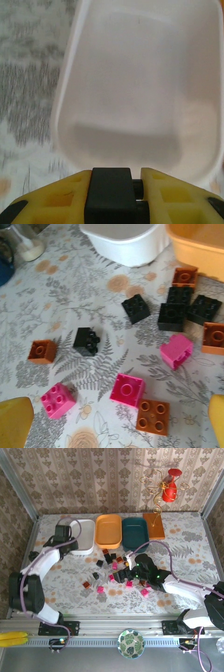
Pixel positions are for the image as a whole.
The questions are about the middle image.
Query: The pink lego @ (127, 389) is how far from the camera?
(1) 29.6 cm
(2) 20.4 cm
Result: 2
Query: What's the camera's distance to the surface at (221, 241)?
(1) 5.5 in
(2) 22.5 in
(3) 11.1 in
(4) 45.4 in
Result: 3
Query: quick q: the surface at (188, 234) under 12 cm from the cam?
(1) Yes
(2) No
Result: 2
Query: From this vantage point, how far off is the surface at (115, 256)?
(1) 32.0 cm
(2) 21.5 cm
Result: 1
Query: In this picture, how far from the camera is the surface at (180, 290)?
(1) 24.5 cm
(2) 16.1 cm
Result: 1
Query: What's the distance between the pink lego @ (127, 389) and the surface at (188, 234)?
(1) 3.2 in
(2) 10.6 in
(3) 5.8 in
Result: 2
